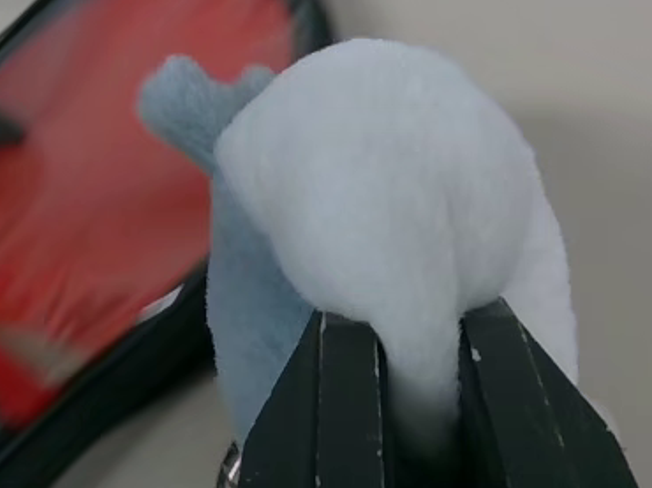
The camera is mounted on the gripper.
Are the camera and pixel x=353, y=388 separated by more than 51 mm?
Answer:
yes
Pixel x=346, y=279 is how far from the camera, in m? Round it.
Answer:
about 0.08 m
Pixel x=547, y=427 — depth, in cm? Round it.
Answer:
about 7 cm
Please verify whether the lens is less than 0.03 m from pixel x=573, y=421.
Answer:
no
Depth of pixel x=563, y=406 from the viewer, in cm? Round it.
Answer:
about 7 cm
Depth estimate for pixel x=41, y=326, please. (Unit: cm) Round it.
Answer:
about 18 cm
